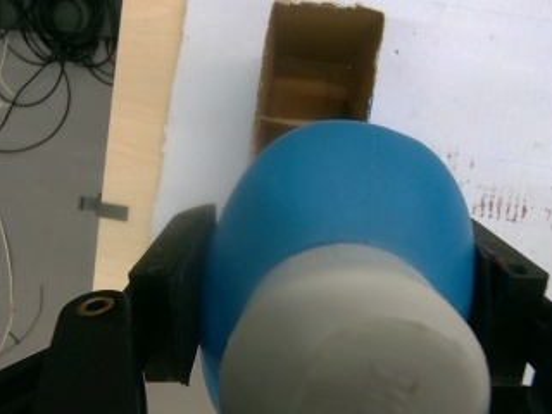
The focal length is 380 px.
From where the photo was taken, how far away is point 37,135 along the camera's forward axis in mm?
1198

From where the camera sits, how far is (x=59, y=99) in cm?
117.9

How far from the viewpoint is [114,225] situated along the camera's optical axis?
53.4 cm

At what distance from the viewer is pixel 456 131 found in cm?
48.0

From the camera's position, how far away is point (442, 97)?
1.562ft

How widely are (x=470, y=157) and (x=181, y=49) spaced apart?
403 millimetres

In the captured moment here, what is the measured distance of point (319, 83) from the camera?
47.5 centimetres

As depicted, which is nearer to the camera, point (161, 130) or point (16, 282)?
point (161, 130)

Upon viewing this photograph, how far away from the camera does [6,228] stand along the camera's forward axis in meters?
1.234

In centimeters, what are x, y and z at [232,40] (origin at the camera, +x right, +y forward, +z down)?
(-5.7, 48.6, -21.6)

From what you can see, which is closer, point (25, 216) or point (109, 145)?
point (109, 145)

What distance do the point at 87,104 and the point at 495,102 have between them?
1.137 m

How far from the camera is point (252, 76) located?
489 millimetres

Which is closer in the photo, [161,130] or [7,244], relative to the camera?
[161,130]

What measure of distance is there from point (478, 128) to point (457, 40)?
0.375ft

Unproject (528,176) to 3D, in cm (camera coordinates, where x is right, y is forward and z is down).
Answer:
(33.1, 48.2, -4.0)

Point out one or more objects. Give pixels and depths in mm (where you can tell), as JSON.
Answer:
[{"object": "box", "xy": [316, 78], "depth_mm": 474}, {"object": "white cap", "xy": [356, 344]}, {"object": "blue bottle", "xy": [338, 214]}]

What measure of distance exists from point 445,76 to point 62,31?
3.759 feet
